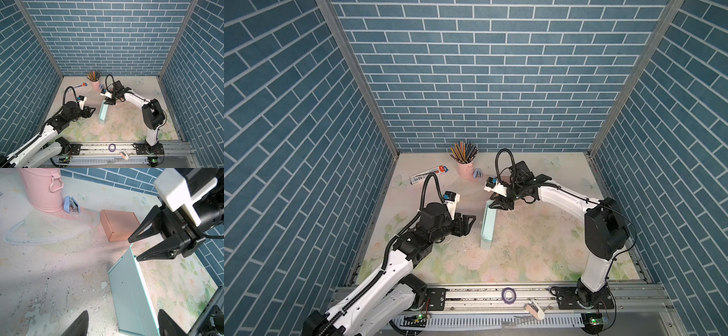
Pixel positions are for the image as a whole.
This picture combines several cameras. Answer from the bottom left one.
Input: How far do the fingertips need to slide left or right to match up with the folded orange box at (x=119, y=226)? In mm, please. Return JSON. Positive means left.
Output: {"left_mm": 7}
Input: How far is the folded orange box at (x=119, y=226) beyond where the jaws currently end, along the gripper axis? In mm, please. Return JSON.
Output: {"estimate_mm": 299}
